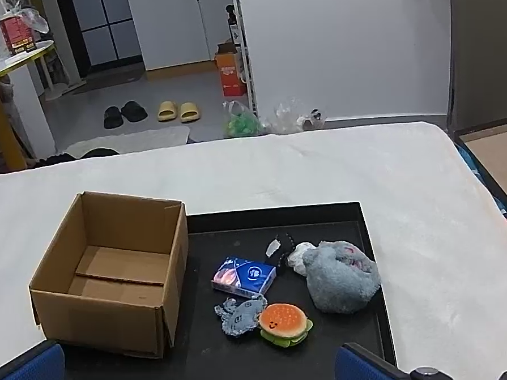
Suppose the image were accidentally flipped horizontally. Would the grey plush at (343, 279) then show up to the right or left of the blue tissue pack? Left.
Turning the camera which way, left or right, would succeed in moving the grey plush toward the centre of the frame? Right.
